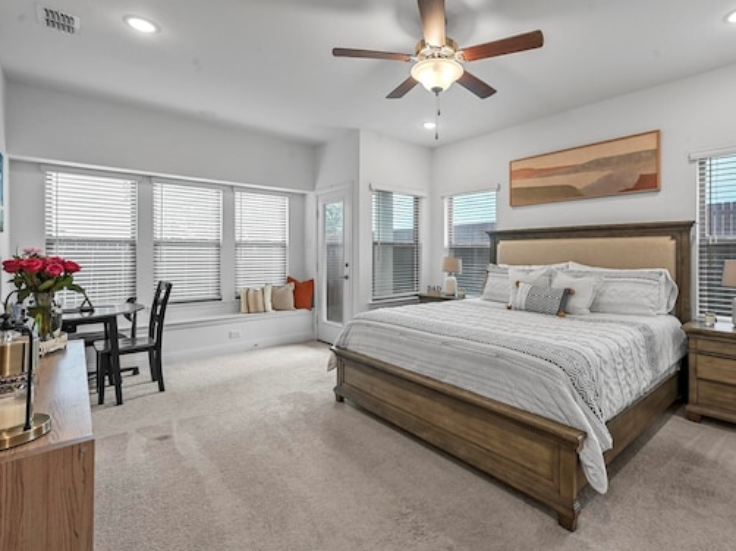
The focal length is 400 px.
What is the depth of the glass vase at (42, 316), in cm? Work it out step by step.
Edges: (42, 292), (43, 340)
True size ≈ 24.7 cm
Size in the image = √((43 − 42)² + (340 − 292)²) = 48 px
Distance from the camera = focal length × true size ÷ size in the image = 400 × 24.7 ÷ 48 = 205.8 cm
